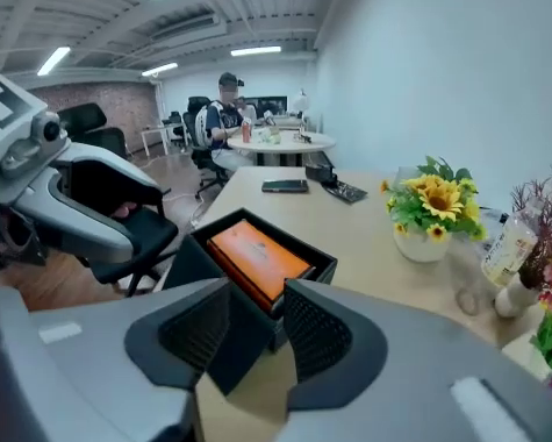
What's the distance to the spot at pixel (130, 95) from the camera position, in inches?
Close to 127.8 inches.
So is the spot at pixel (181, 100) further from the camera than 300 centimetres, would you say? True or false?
True.
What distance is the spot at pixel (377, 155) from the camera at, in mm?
It's 1405 millimetres away.
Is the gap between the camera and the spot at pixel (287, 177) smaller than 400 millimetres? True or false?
False.
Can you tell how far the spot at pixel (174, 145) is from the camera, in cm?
Estimated at 451.3 centimetres.
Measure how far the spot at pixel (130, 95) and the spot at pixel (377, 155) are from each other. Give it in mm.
Estimated: 6155 millimetres.
